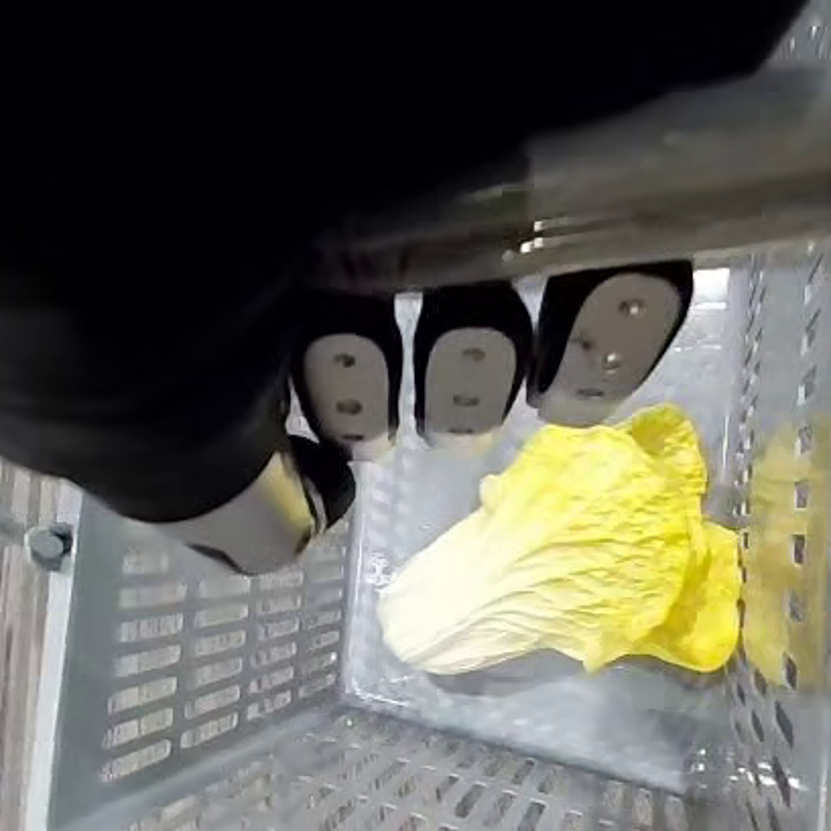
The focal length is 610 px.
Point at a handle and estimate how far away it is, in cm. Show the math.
Position in the image: (697, 157)
Endpoints: (660, 102), (680, 257)
Size in pixels = √((680 - 660)² + (257 - 102)²) = 156 px
Real size ≈ 1.4 cm
Depth = focal length × real size / size in pixels = 610 × 1.4 / 156 = 5.5 cm
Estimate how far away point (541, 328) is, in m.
0.091
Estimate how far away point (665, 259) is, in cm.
6.1
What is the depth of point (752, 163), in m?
0.051
